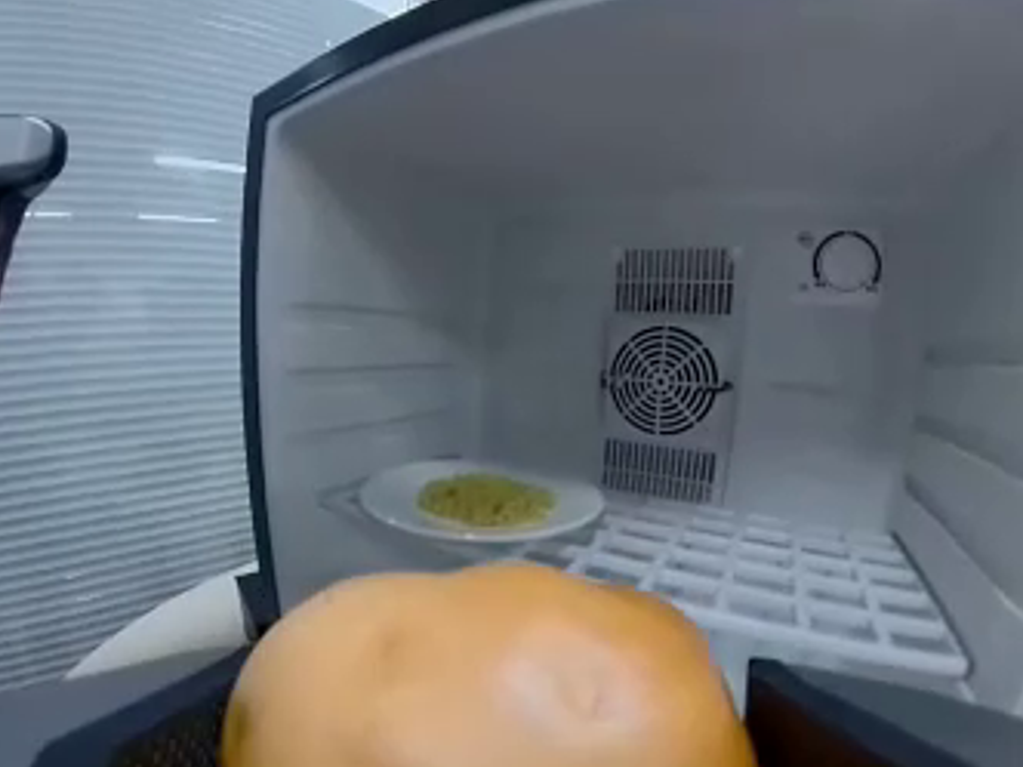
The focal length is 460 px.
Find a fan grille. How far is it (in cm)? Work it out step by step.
Location: (667, 380)
Edge pixels: (625, 341), (703, 420)
Span in pixels = √((703 − 625)² + (420 − 341)²) = 111 px
Physical span ≈ 8.1 cm
Depth = focal length × physical span ÷ span in pixels = 460 × 8.1 ÷ 111 = 33.6 cm
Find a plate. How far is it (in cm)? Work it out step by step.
Location: (392, 491)
Edge pixels: (361, 492), (598, 512)
Span in pixels = √((598 − 361)² + (512 − 492)²) = 238 px
Physical span ≈ 14.5 cm
Depth = focal length × physical span ÷ span in pixels = 460 × 14.5 ÷ 238 = 28.0 cm
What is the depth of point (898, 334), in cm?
25.1
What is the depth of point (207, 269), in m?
0.68
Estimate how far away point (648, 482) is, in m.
0.36
